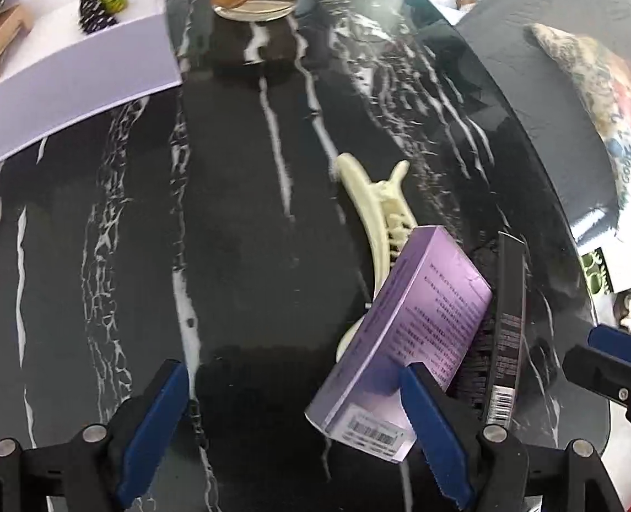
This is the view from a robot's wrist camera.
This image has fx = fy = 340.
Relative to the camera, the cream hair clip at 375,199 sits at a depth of 166 millimeters.
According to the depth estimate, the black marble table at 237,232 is 159 millimeters from the camera.
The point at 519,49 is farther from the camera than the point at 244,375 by 204 millimeters.
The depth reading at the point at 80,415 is 116 millimeters.
